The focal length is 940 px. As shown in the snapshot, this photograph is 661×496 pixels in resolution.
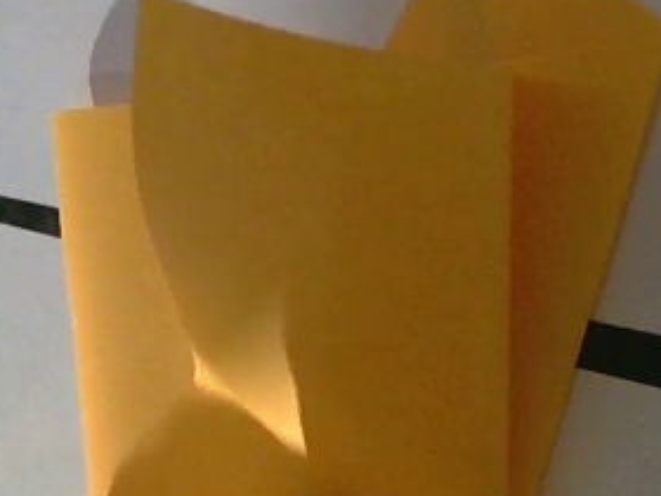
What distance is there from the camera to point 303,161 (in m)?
0.083

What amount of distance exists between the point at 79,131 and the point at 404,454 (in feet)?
0.177

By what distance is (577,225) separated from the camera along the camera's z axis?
71mm

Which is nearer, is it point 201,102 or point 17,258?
point 201,102

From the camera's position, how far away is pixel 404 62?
7.4 cm

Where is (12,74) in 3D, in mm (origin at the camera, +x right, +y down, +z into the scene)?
(-42, -23, 121)

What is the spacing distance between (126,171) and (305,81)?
0.105 feet

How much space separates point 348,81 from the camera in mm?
78

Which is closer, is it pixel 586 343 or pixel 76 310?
pixel 586 343

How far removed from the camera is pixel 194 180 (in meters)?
0.092

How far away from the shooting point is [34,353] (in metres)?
0.130

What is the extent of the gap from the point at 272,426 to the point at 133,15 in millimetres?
48

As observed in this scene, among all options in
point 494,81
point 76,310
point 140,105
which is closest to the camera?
point 494,81

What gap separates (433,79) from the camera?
0.073 m

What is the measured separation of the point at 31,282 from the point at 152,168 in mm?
40

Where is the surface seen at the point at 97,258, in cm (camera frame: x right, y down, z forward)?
(-2.8, 0.1, 11.2)

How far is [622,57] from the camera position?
0.067 meters

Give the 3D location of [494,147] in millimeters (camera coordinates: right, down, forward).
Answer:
(12, -8, 72)

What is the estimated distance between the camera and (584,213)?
0.233ft

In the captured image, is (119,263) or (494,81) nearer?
(494,81)

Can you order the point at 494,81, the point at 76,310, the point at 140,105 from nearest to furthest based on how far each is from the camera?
the point at 494,81, the point at 140,105, the point at 76,310
